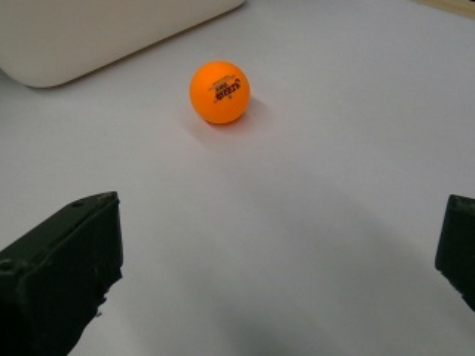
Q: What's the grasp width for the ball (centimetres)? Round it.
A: 4
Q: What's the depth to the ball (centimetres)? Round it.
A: 20
